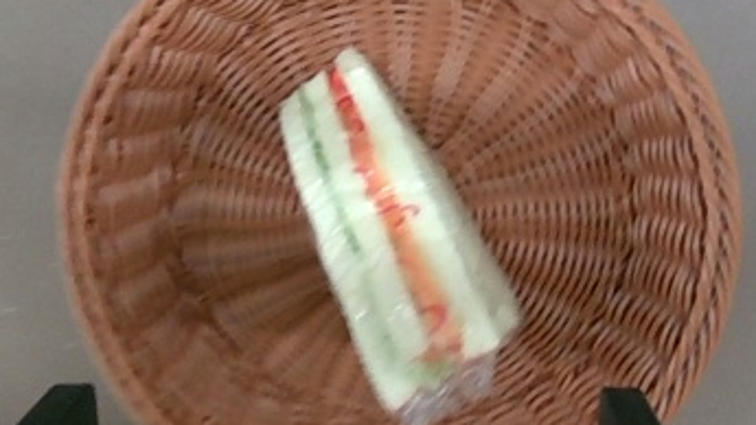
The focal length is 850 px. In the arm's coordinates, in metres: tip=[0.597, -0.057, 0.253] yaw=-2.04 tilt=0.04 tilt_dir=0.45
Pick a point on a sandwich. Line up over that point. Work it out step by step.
Sandwich: at (391, 237)
Where the gripper would land: (398, 205)
Gap right in the image ≈ -0.004 m
Gap up in the image ≈ -0.011 m
Image right, in the arm's axes = (cos(yaw), sin(yaw)) = (cos(-2.04), sin(-2.04)) = (-0.452, -0.892)
Image up, in the arm's axes = (-sin(yaw), cos(yaw)) = (0.892, -0.452)
Move = gap right × image right + gap up × image up = -0.004 × (-0.452, -0.892) + (-0.011) × (0.892, -0.452) = (-0.008, 0.009) m
Target = tip + move = (0.597, -0.057) + (-0.008, 0.009) = (0.589, -0.048) m
Length of the move = √((-0.008)² + 0.009²) = 0.012 m
Lined up already (within 0.02 m)? 0.012 < 0.02, so yes
